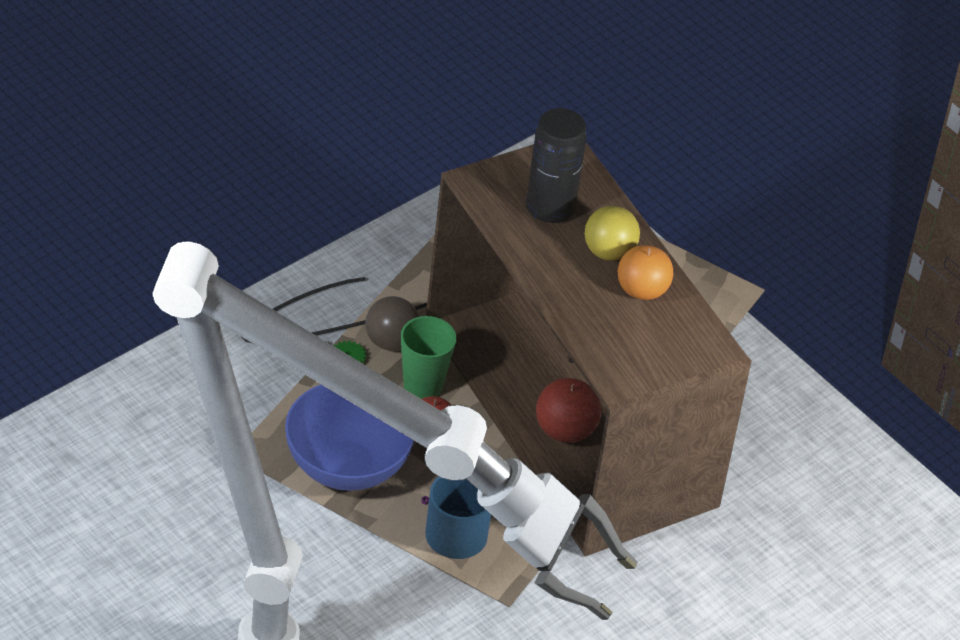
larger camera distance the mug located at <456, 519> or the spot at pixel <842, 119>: the spot at pixel <842, 119>
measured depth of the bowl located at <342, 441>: 424 centimeters
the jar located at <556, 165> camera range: 408 centimeters
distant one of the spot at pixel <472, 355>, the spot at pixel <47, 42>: the spot at pixel <47, 42>
